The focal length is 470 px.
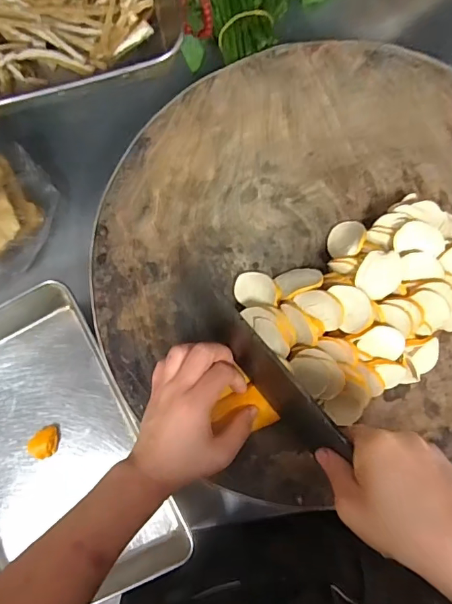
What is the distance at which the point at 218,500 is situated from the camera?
1.746ft

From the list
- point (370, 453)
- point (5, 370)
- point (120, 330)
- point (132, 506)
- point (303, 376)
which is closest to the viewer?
point (370, 453)

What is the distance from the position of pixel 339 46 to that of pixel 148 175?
0.231m

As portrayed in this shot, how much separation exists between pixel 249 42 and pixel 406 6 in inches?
8.52

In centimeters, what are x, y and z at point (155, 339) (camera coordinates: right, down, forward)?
(-7.4, 4.0, 48.9)

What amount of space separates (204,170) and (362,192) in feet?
0.526

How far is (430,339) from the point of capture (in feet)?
1.537

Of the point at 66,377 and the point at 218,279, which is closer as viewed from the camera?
the point at 218,279

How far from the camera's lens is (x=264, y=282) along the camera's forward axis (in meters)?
0.487

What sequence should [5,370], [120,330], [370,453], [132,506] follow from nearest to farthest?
[370,453]
[132,506]
[120,330]
[5,370]

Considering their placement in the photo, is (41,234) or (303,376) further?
(41,234)

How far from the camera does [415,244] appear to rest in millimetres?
463

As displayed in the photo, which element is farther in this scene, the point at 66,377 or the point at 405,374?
the point at 66,377

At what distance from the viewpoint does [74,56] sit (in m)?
0.468

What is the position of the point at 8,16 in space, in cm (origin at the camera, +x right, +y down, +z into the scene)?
(-20.2, -25.9, 45.9)

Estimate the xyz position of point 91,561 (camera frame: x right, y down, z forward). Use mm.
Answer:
(-104, 202, 331)

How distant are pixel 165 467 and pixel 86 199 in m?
0.376

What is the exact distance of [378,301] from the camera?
46.0cm

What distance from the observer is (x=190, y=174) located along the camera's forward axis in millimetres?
516

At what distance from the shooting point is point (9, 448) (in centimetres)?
54.8

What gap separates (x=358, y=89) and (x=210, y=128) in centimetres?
15.1

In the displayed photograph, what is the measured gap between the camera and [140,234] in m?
0.508

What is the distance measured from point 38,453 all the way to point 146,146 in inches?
14.70
